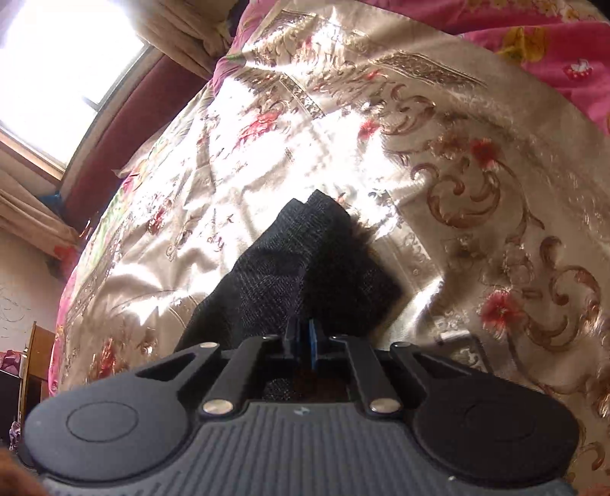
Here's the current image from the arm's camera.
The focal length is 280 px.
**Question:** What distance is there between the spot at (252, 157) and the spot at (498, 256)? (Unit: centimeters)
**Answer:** ~34.2 centimetres

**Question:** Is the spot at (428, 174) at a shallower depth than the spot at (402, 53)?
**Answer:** Yes

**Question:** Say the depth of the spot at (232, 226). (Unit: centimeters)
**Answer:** ~35.2 centimetres

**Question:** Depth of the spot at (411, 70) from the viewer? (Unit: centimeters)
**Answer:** ~23.9 centimetres

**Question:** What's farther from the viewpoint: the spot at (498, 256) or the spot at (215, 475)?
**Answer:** The spot at (498, 256)

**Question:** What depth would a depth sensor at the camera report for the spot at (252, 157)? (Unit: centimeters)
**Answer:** ~38.8 centimetres

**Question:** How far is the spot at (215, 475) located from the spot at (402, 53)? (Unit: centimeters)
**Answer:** ~38.1 centimetres

